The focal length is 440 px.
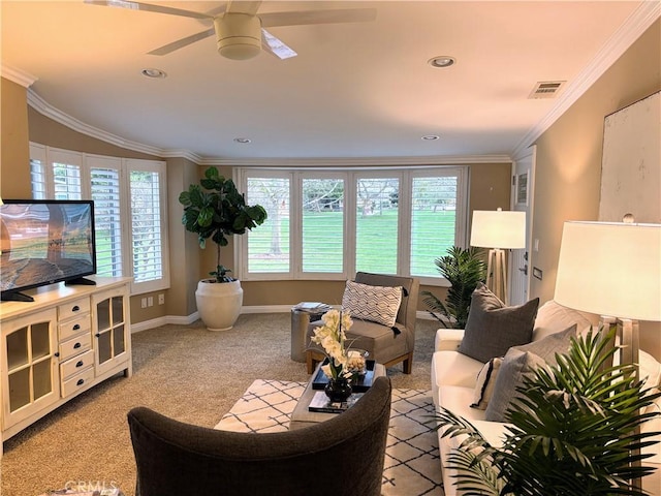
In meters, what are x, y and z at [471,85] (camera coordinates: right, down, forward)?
(0.92, -1.06, 2.83)

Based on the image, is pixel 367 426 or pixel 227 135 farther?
pixel 227 135

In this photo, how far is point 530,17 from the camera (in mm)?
1885

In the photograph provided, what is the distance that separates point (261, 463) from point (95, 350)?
2.87 meters

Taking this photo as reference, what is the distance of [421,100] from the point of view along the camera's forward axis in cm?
319

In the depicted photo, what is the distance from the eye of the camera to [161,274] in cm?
557

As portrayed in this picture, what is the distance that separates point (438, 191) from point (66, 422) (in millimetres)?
4801

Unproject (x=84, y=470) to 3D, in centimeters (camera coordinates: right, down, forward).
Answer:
(-140, 127, 248)

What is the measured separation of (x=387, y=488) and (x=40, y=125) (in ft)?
13.0

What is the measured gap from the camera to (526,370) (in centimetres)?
178

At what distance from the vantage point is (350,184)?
20.5ft

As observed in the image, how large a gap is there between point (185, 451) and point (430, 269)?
5.18 m

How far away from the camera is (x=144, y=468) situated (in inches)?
46.6

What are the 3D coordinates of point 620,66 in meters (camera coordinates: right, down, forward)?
(1.44, -0.90, 2.17)

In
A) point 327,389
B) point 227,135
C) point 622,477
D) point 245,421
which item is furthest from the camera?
point 227,135

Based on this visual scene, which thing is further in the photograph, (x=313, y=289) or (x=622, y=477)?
(x=313, y=289)

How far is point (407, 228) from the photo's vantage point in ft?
20.0

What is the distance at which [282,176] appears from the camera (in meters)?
6.25

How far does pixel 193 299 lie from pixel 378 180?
305cm

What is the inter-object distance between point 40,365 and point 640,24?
3839mm

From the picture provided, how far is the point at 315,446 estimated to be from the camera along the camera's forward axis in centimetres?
111

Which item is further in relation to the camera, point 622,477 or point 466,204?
point 466,204

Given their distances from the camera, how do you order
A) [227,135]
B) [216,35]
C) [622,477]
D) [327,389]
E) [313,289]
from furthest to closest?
[313,289] → [227,135] → [327,389] → [216,35] → [622,477]
